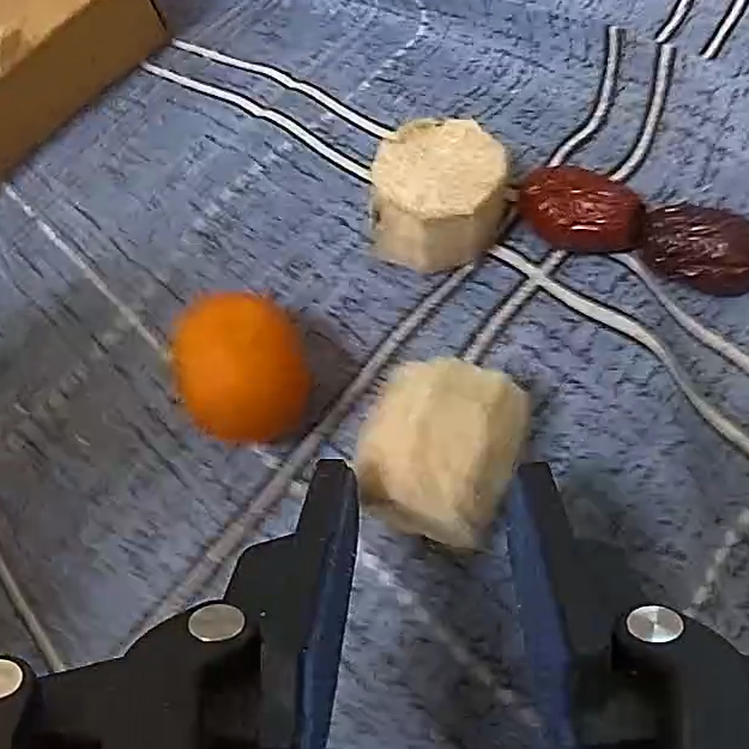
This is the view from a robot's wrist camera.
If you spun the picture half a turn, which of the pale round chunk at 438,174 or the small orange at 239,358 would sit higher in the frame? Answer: The small orange
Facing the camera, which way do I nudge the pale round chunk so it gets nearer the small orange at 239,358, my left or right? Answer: Right
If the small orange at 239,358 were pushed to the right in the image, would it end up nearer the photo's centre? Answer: Yes
